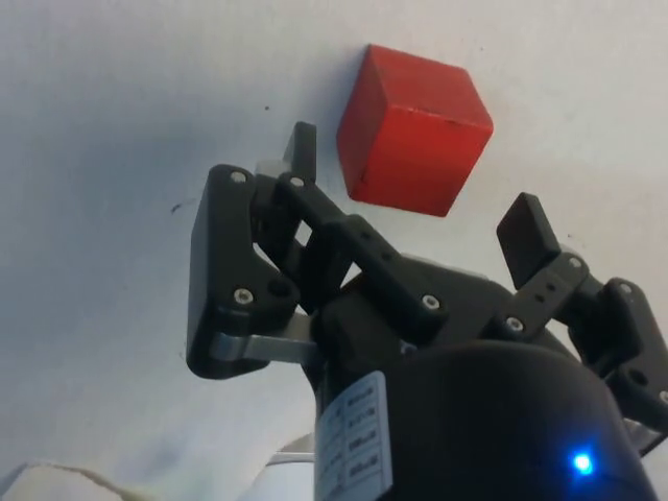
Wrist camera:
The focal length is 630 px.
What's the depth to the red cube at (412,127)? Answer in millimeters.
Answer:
257 mm.
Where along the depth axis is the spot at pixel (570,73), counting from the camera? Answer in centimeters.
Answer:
30.4 cm.
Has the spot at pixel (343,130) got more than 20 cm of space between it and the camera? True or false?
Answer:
True.
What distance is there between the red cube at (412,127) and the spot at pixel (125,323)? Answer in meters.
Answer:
0.230 m.
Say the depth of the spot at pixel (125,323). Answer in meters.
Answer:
0.393 m.
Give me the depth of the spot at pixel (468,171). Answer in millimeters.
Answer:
275 mm.
